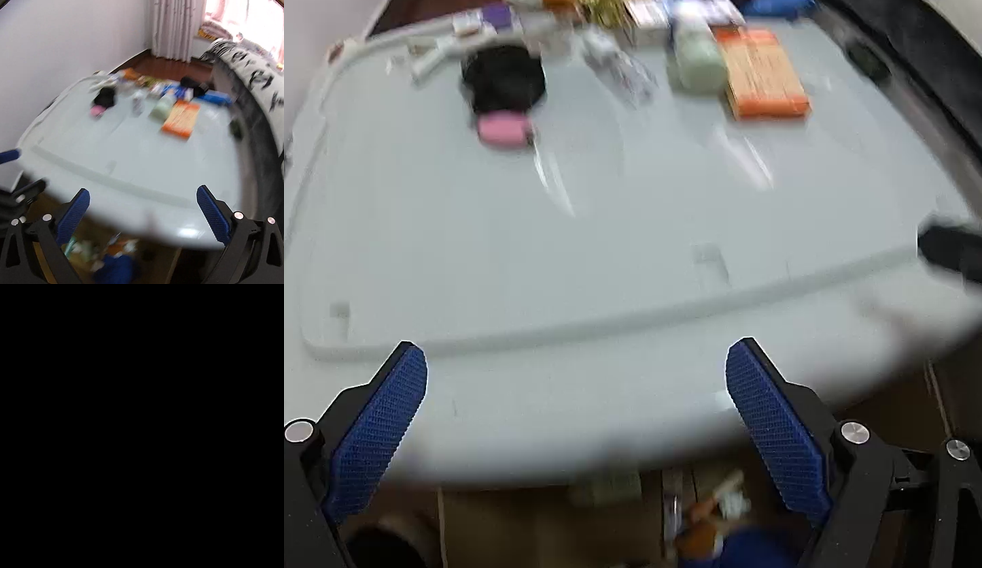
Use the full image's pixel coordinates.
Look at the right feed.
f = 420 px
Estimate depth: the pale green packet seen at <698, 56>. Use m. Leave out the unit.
0.298
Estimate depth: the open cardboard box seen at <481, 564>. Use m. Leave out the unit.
0.249
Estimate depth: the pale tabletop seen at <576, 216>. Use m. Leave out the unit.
0.254
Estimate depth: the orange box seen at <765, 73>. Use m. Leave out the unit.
0.315
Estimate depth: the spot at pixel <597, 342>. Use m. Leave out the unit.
0.217
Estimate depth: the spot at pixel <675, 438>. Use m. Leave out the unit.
0.194
